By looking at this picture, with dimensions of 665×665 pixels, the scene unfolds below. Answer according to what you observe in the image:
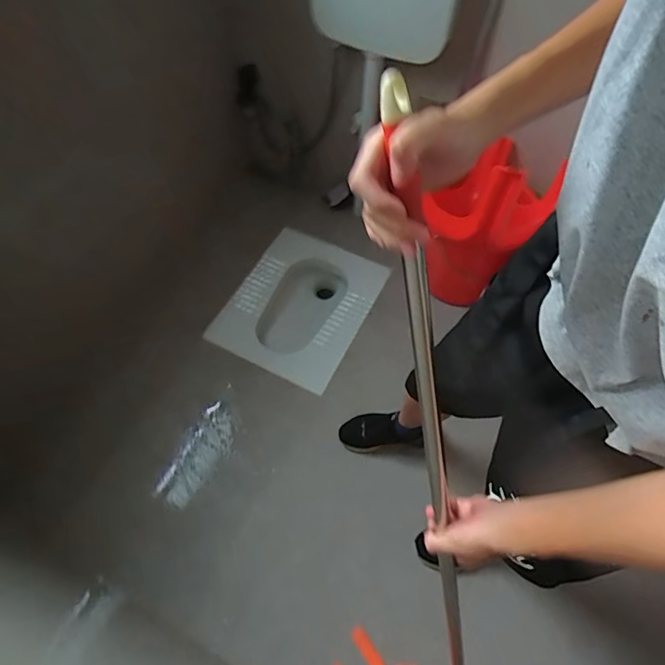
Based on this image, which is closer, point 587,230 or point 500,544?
point 587,230

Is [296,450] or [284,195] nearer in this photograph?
[296,450]

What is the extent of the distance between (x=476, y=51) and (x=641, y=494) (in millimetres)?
1202

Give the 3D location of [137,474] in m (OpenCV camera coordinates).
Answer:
(-0.676, 0.492, 1.616)

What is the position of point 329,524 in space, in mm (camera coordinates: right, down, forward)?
(-8, 563, 1361)

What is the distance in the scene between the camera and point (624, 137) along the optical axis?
1.008ft

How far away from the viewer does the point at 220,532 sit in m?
1.358

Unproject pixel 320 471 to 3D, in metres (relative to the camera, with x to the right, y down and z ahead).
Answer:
(-0.037, 0.426, 1.427)

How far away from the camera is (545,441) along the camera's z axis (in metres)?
0.561

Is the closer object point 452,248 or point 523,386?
point 523,386

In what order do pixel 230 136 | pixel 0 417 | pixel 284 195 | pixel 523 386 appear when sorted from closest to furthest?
pixel 523 386
pixel 0 417
pixel 230 136
pixel 284 195

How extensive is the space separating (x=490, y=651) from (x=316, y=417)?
75.6cm

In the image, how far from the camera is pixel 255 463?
139.7cm

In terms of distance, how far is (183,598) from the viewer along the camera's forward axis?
4.110 feet

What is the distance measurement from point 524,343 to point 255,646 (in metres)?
1.078

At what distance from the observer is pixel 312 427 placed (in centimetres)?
144.9

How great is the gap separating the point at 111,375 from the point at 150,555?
0.805 meters

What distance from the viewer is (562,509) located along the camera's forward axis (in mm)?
460

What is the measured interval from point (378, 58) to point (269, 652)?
1623 millimetres

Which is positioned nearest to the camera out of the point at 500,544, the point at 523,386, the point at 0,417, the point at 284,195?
the point at 500,544

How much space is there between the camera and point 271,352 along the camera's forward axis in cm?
161.6

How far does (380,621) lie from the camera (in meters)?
1.190

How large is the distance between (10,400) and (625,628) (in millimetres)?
1960
